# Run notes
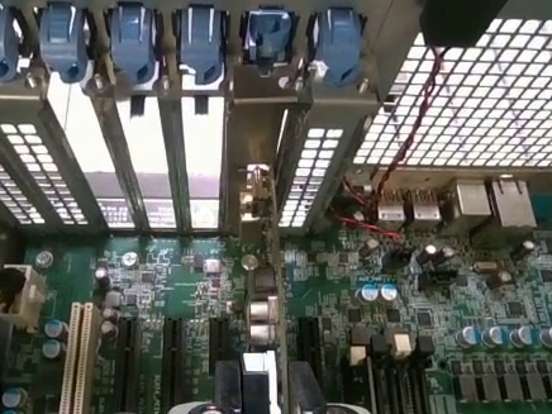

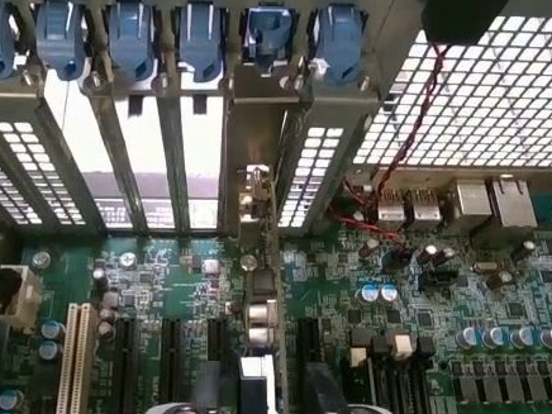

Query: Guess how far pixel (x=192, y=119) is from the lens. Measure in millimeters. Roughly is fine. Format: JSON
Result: {"value_mm": 164}
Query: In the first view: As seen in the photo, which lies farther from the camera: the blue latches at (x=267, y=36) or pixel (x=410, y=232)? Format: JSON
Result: {"value": "pixel (x=410, y=232)"}
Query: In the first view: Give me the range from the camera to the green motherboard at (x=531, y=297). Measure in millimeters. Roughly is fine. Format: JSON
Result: {"value_mm": 256}
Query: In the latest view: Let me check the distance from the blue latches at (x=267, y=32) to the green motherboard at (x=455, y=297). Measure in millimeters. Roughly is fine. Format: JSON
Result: {"value_mm": 166}
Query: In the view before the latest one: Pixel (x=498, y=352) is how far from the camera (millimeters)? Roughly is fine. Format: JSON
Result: {"value_mm": 240}
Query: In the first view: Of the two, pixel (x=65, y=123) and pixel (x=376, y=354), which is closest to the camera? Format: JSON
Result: {"value": "pixel (x=65, y=123)"}
